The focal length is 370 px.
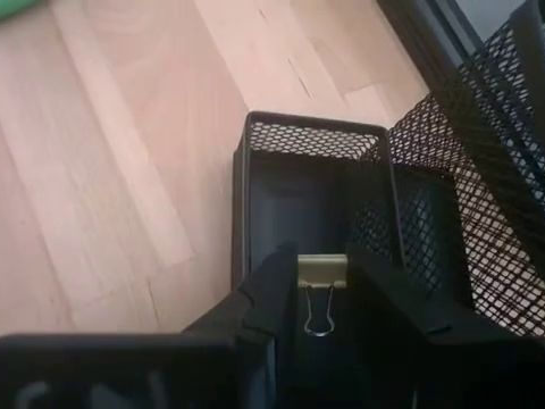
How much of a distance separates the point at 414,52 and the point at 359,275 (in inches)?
6.09

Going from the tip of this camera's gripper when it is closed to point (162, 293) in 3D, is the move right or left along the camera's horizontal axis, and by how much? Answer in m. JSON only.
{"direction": "left", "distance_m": 0.052}

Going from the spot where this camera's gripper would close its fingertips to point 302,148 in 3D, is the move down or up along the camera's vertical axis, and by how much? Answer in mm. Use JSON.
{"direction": "up", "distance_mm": 40}

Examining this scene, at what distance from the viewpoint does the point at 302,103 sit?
0.563 ft

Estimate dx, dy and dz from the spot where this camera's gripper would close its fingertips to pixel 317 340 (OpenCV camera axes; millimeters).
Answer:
(4, 32, 25)

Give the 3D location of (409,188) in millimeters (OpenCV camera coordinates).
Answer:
(60, -7, 159)

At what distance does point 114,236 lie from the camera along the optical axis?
0.136m

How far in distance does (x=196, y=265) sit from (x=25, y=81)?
9.8cm

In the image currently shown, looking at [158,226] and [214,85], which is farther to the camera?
[214,85]

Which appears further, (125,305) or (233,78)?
(233,78)

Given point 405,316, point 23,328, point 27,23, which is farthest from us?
point 27,23

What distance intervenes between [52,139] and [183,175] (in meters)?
0.050

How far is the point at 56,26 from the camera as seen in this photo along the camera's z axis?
0.152 meters

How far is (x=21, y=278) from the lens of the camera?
0.125m

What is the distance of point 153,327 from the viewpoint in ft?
0.429

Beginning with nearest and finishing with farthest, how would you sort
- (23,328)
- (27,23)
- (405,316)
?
1. (405,316)
2. (23,328)
3. (27,23)

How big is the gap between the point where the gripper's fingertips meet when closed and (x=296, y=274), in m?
0.014

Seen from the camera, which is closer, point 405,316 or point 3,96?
point 405,316

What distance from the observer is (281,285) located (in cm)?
8.3

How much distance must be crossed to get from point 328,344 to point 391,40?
0.524 feet

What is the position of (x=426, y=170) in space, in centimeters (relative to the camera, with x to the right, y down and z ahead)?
(6.9, -1.5, 16.2)

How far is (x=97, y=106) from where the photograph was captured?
0.148 meters

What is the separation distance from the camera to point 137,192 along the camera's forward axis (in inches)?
5.60

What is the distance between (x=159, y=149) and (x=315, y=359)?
10.0 cm

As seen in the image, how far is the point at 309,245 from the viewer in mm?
151

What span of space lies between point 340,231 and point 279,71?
81 mm

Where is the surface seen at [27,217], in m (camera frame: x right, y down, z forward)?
(-0.086, 0.005, 0.130)
